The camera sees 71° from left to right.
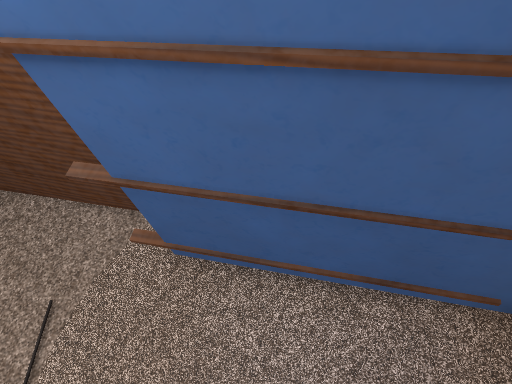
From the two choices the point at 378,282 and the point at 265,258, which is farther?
the point at 265,258

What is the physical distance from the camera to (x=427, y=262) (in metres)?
1.385

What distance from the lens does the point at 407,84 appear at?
722mm

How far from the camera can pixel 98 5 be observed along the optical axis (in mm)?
728

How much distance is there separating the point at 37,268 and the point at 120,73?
196.1cm

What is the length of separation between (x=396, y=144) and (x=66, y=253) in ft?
7.304

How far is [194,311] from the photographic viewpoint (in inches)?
80.47

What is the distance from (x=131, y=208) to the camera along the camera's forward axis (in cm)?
245.0

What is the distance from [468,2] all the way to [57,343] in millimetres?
2383

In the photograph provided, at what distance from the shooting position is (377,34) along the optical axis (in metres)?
0.647

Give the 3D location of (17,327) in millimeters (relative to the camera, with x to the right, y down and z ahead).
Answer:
(-1411, 802, 2123)

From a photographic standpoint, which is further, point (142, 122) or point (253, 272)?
point (253, 272)

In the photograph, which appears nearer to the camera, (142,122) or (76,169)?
(142,122)

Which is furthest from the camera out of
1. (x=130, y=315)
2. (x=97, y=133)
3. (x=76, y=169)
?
(x=130, y=315)

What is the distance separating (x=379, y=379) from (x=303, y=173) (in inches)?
50.29

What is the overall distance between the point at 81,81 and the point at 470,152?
3.230 feet

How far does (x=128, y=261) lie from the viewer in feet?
7.428

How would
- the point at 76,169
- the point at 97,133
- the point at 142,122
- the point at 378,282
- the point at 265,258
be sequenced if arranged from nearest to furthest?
the point at 142,122 → the point at 97,133 → the point at 76,169 → the point at 378,282 → the point at 265,258

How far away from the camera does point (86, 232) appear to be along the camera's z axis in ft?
7.934

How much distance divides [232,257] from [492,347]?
1356 millimetres

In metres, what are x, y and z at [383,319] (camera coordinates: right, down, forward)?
(0.674, 0.674, 1.898)

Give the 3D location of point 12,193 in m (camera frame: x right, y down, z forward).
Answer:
(-1.821, 0.011, 2.684)

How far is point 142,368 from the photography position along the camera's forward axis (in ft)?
6.284
